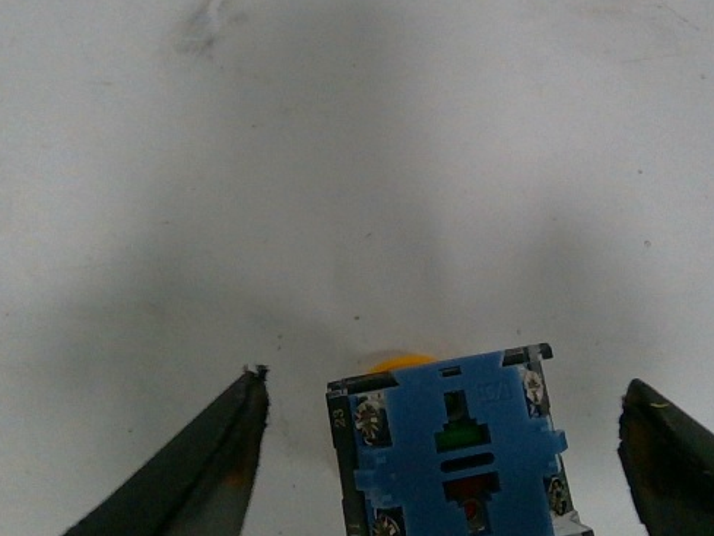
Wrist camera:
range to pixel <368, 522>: 87 mm
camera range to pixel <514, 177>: 175 mm
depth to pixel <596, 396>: 161 mm
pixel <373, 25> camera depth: 186 mm
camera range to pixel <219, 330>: 164 mm
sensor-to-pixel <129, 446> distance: 157 mm
